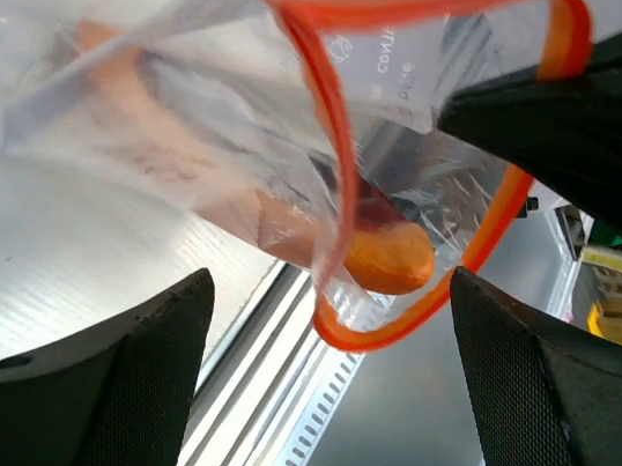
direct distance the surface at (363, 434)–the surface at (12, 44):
455 millimeters
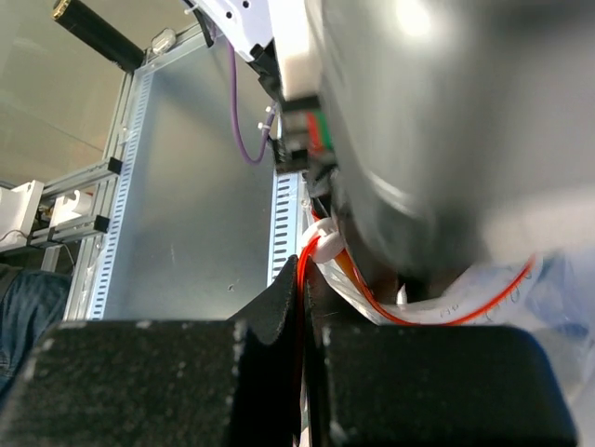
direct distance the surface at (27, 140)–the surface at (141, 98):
909 millimeters
